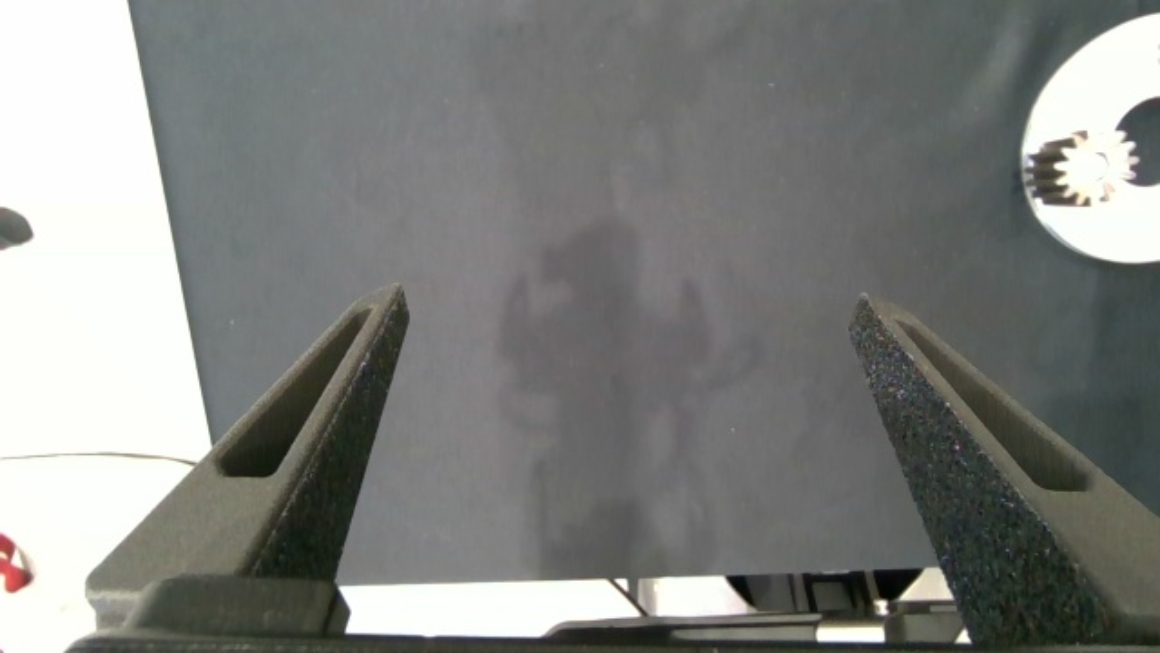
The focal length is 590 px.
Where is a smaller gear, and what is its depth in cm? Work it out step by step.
Location: (1081, 164)
Endpoints: (1081, 131), (1081, 205)
Size in the image = 205 - 131 = 74 px
Actual size ≈ 4.2 cm
Depth = focal length × actual size / size in the image = 590 × 4.2 / 74 = 33.5 cm
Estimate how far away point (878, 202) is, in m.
0.366
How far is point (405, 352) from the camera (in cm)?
38.9
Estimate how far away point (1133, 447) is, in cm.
38.7
